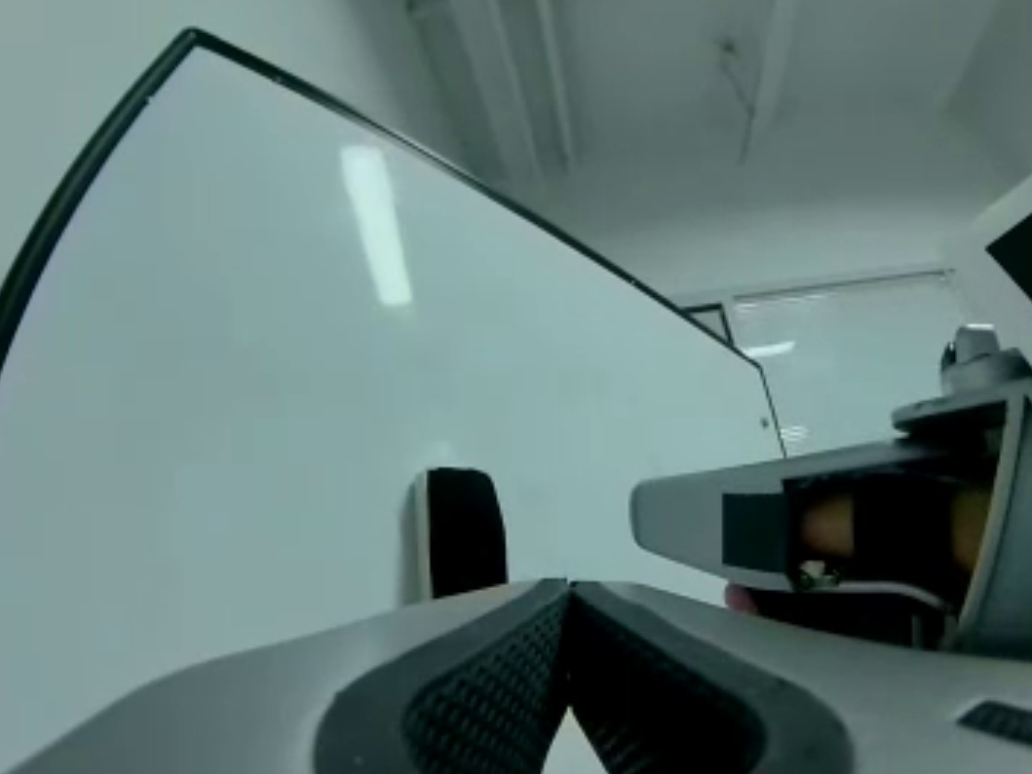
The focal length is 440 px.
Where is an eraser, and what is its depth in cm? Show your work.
Position in the image: (469, 530)
Opposite edges: (418, 534), (503, 529)
Size in the image = sqrt((503 - 418)^2 + (534 - 529)^2) = 85 px
True size: about 5.7 cm
Distance from the camera = focal length * true size / size in the image = 440 * 5.7 / 85 = 29.5 cm
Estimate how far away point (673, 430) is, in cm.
60.2
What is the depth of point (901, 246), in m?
1.966
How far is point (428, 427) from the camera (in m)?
0.325
